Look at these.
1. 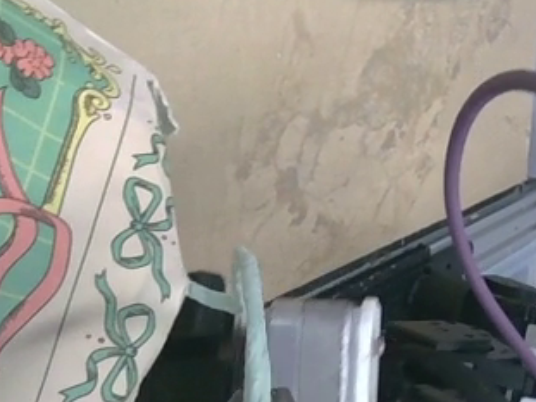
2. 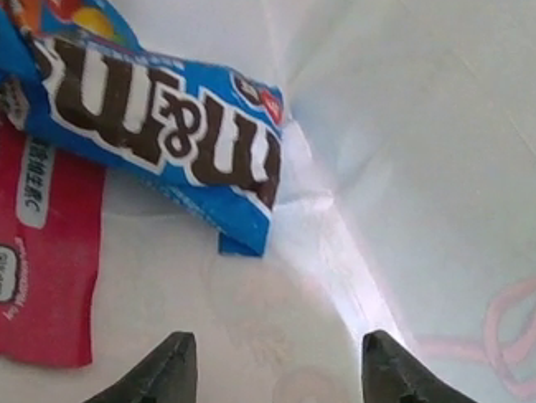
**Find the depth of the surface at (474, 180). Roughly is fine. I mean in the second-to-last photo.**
0.71 metres.

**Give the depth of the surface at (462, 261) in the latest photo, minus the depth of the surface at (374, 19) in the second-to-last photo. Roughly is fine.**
-0.28 metres.

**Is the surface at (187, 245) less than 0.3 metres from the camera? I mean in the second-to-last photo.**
No.

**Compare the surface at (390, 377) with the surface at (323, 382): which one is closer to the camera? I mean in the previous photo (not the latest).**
The surface at (323, 382).

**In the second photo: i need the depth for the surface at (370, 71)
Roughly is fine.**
0.28 metres.

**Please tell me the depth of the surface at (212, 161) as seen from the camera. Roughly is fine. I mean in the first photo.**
0.45 metres.

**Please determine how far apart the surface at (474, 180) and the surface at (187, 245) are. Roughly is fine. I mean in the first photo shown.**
0.38 metres.

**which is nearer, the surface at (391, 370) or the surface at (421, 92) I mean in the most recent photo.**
The surface at (391, 370).

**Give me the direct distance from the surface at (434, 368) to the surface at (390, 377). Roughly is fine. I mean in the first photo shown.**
0.02 metres.

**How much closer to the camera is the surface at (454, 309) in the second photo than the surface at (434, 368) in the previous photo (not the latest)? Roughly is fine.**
0.05 metres.

